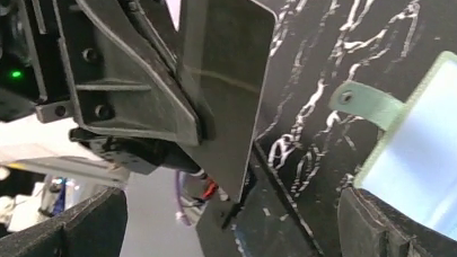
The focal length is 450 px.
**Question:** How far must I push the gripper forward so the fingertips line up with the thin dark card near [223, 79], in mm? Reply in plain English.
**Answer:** Depth-wise, along the approach, the thin dark card near [223, 79] lies in front of the fingers by 45 millimetres.

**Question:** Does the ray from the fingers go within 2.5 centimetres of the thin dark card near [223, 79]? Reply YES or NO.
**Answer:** YES

